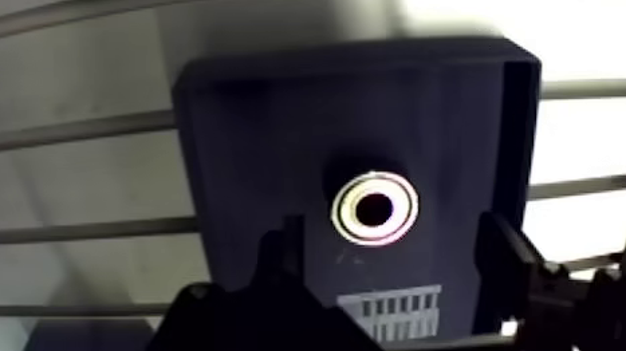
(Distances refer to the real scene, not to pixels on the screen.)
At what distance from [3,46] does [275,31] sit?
0.365 ft

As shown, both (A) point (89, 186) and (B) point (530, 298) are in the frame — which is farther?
(A) point (89, 186)

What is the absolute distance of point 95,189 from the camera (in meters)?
0.210

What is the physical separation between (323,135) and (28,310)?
0.193 metres

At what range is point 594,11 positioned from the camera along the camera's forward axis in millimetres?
182

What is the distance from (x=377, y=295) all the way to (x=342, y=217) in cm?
5.5

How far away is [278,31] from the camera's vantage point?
0.601 feet

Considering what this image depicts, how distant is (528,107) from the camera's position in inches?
6.76

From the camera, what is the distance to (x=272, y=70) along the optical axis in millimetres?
169

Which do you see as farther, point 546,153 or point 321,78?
point 546,153

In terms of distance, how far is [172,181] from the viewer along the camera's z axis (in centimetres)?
21.0

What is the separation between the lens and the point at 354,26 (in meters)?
0.184

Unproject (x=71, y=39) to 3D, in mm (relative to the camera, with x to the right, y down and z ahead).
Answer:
(-93, -53, 178)

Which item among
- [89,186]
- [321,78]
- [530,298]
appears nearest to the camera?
[530,298]

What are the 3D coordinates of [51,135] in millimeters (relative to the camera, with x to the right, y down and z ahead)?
(-113, -17, 202)

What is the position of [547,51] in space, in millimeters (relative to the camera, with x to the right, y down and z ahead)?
(96, -51, 191)

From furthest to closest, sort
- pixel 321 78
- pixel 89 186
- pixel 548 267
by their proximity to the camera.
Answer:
pixel 89 186, pixel 321 78, pixel 548 267

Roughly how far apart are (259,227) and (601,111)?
0.161 m

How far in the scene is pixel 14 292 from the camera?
23.7 cm

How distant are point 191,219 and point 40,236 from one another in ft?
0.258

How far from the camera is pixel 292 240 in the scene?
0.501 ft

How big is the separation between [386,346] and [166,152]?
0.147 meters

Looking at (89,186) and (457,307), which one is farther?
(457,307)
